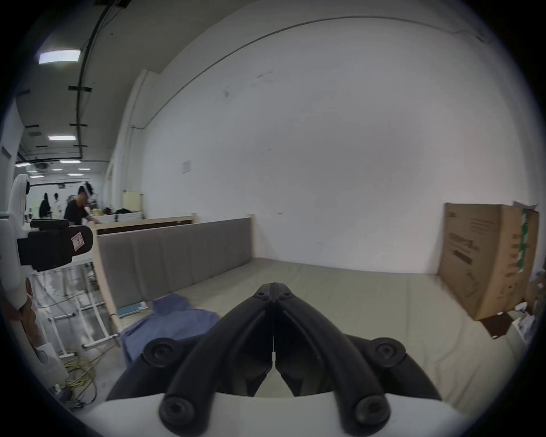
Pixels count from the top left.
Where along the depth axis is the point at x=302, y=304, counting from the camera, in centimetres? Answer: Approx. 8 centimetres.
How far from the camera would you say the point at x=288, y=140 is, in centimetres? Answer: Approx. 119 centimetres.
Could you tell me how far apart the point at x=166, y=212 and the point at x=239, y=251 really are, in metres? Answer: Approx. 1.81 metres.
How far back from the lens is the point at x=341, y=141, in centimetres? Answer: Approx. 100 centimetres.
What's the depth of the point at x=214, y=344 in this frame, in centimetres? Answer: Approx. 5 centimetres.
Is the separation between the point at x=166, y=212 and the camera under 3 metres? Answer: Yes.
